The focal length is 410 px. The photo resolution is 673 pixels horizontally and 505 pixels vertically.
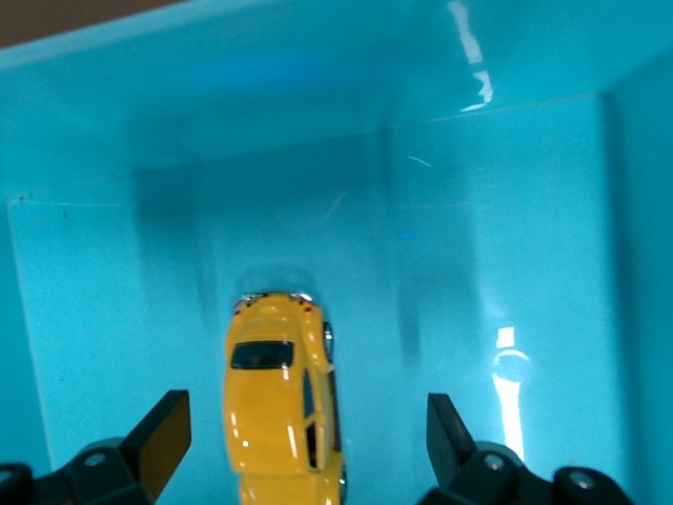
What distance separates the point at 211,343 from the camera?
20.5cm

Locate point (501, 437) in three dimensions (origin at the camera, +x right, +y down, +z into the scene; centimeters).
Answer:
(7.3, 8.2, 18.1)

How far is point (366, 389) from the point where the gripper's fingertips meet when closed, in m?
0.037

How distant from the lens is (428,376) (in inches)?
7.28

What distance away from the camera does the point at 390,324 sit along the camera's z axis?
18.6 cm

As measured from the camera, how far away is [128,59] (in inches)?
4.00

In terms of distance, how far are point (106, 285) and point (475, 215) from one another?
0.615 ft

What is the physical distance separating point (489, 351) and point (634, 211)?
80 mm

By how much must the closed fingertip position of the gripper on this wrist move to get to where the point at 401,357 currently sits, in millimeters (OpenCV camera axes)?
(39, -12, 23)

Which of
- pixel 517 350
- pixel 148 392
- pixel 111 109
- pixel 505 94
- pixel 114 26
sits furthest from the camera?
pixel 148 392

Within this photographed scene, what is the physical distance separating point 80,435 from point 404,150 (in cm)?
22.9

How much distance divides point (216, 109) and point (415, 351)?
13.0 centimetres

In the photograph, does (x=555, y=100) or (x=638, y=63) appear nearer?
(x=638, y=63)

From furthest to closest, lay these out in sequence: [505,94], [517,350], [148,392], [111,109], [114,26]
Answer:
[148,392]
[517,350]
[505,94]
[111,109]
[114,26]

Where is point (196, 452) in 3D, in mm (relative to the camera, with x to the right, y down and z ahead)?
(-75, 104, 212)

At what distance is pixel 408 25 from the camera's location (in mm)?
99

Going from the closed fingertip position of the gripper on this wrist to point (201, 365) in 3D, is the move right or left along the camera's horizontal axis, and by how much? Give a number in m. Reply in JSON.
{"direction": "left", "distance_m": 0.059}

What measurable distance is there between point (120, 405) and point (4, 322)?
0.074 m

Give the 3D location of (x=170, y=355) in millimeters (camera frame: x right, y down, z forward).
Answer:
(-87, 52, 209)

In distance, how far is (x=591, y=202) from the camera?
0.543 feet

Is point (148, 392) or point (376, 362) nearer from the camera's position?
point (376, 362)

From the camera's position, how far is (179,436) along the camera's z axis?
0.142m

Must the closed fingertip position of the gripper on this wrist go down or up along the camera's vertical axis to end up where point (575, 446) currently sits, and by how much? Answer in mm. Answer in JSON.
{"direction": "down", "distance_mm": 24}

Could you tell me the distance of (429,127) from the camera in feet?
0.567

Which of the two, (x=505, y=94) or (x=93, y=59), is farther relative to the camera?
(x=505, y=94)

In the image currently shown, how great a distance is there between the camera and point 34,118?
0.129 meters

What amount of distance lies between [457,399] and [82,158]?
0.642 feet
